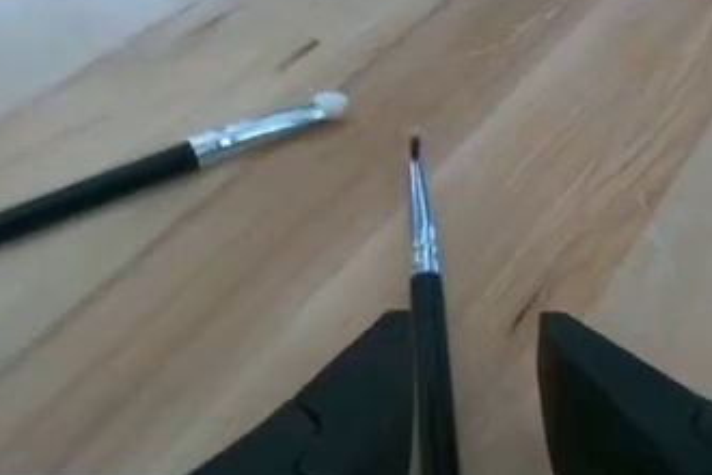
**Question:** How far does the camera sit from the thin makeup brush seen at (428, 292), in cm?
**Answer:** 14

